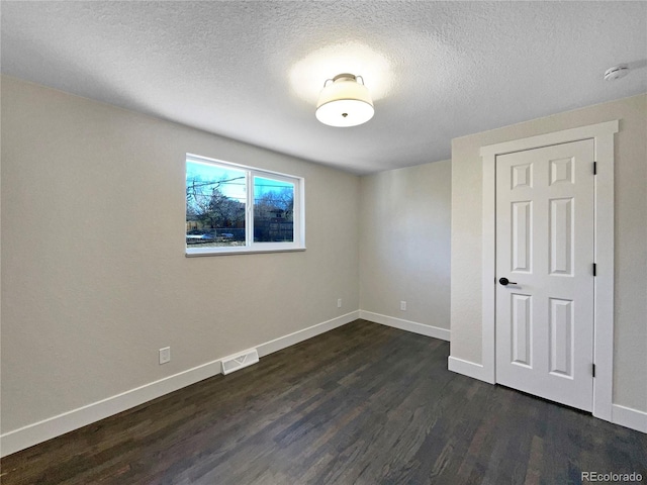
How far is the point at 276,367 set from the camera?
9.14 ft

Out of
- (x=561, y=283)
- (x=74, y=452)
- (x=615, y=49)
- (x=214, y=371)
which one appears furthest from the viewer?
(x=214, y=371)

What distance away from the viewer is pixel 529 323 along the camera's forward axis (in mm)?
2305

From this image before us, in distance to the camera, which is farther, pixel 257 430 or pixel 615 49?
pixel 257 430

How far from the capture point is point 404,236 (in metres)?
3.89

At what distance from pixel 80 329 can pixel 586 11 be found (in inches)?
134

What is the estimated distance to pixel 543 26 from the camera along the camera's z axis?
127 centimetres

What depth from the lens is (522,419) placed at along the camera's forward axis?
1.98m

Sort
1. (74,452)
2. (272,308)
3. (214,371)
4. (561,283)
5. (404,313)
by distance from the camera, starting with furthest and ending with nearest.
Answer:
(404,313), (272,308), (214,371), (561,283), (74,452)

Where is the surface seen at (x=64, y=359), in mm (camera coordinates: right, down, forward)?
(-1781, 802, 1842)

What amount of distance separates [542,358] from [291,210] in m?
2.94

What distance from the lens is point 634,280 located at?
73.9 inches

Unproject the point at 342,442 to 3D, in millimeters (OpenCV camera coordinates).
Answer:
(123, 1314, 1765)

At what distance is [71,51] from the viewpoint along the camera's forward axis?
1421 millimetres

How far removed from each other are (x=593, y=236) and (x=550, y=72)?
49.2 inches

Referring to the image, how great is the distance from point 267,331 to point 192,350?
0.83 meters

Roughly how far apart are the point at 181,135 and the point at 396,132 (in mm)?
1989

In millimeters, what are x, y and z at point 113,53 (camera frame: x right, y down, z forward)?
(-1125, -1017, 1438)

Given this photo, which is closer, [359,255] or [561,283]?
[561,283]

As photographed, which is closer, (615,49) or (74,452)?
(615,49)

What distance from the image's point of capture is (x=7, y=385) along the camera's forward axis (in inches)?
65.1

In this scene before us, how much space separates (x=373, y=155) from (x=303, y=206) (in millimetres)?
1086

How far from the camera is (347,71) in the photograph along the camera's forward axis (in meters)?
1.61
